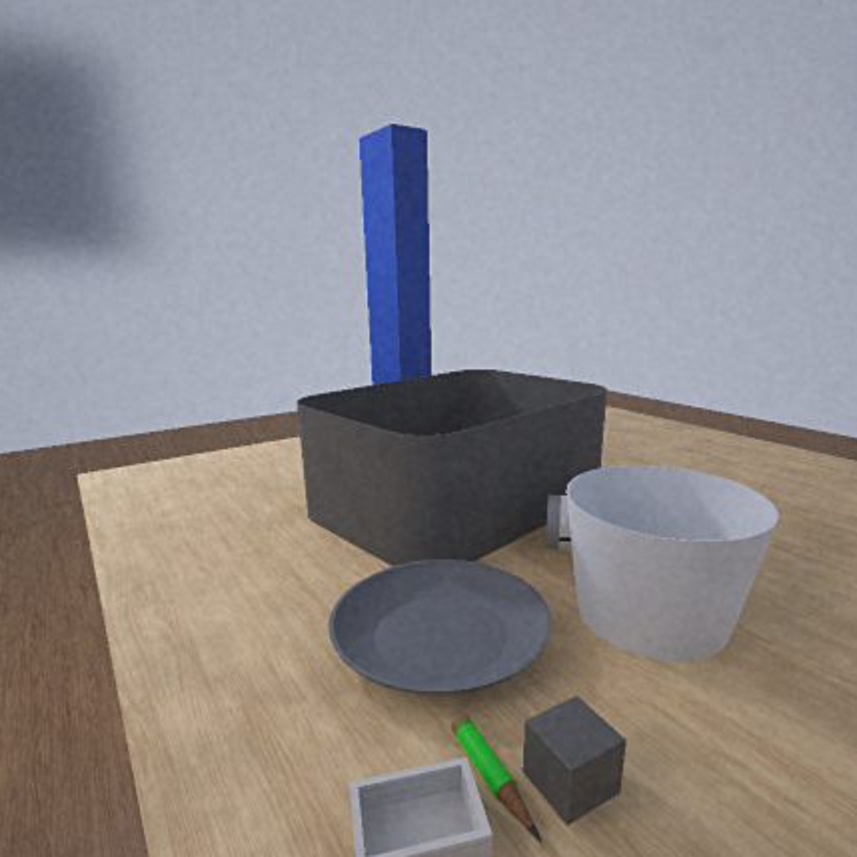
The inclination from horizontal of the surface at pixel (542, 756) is 89°.
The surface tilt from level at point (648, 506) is 81°.
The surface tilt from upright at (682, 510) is 9°.
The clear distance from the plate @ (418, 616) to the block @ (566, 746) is 6 cm.
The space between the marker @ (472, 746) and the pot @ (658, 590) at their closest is 16 cm.
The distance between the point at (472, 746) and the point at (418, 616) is 18 cm.
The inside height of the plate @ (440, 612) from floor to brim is 2 cm.
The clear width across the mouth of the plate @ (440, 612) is 19 cm.
